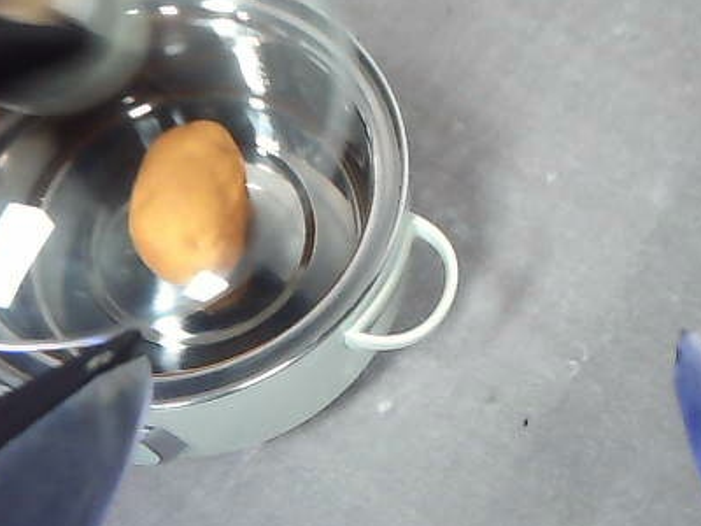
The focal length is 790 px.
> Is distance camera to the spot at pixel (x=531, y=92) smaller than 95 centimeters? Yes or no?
Yes
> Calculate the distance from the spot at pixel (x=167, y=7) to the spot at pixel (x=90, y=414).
The 3D distance between the spot at pixel (x=167, y=7) and the spot at pixel (x=90, y=414) comes to 354 millimeters.
